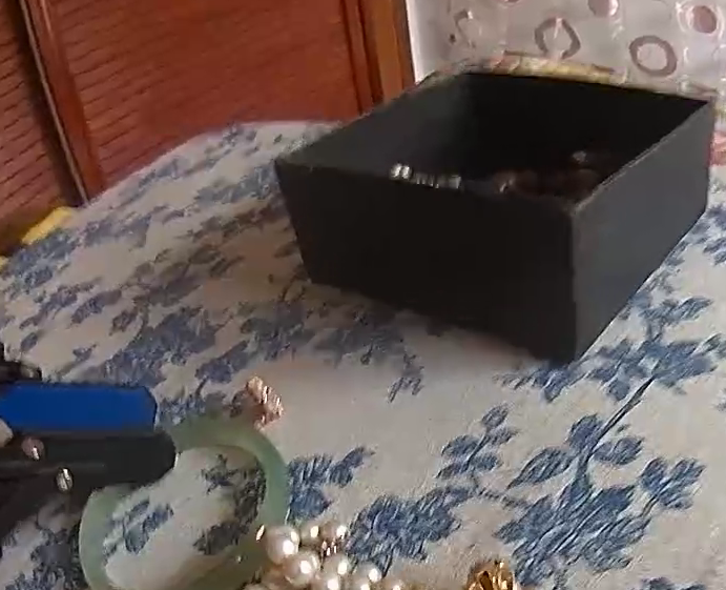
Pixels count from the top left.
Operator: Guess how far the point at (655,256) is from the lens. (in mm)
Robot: About 223mm
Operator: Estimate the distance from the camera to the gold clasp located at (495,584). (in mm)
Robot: About 121mm
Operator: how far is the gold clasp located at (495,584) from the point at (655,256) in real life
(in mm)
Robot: About 151mm
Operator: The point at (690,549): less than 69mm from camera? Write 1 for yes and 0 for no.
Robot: 0
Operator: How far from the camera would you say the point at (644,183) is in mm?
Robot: About 197mm
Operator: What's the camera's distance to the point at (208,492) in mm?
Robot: About 191mm
